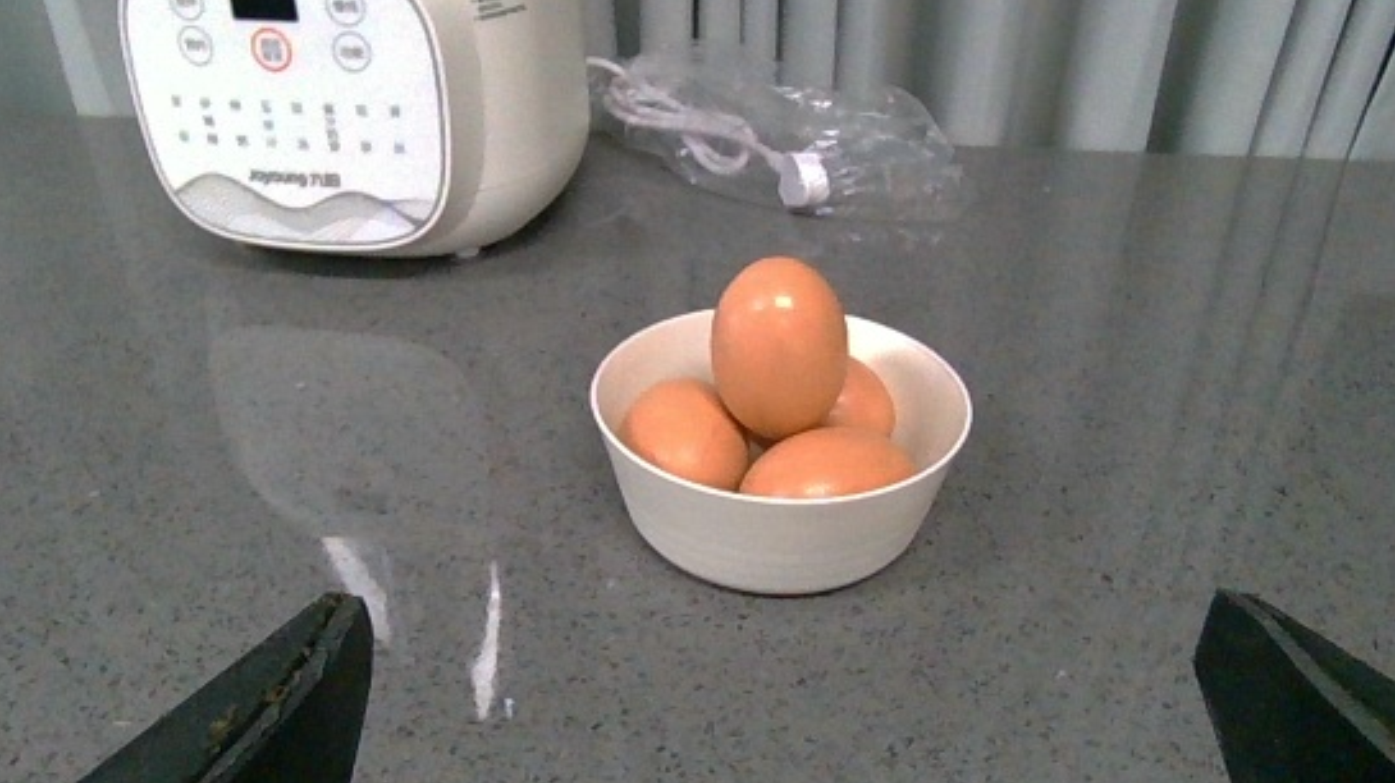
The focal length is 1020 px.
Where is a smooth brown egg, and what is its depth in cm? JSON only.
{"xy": [815, 464], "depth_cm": 29.5}
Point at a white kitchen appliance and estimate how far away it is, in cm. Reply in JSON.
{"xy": [349, 11], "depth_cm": 42.5}
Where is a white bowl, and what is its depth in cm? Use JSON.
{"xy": [764, 546], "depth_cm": 28.7}
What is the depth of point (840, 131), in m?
0.58
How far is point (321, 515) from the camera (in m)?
0.34
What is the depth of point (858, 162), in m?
0.58
